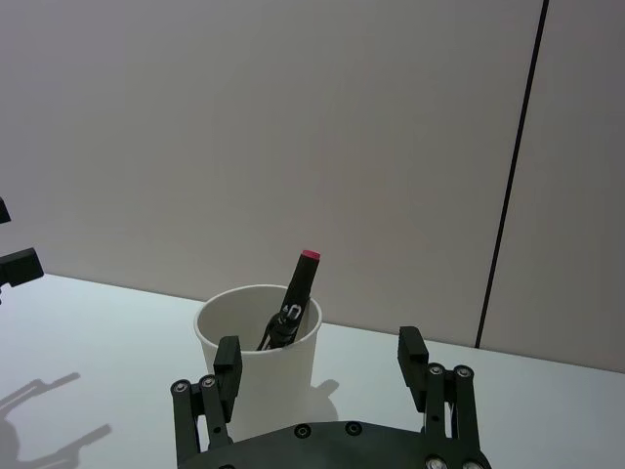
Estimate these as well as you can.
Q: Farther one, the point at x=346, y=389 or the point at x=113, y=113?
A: the point at x=113, y=113
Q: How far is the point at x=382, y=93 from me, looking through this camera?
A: 0.35 meters
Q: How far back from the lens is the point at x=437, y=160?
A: 0.36 meters
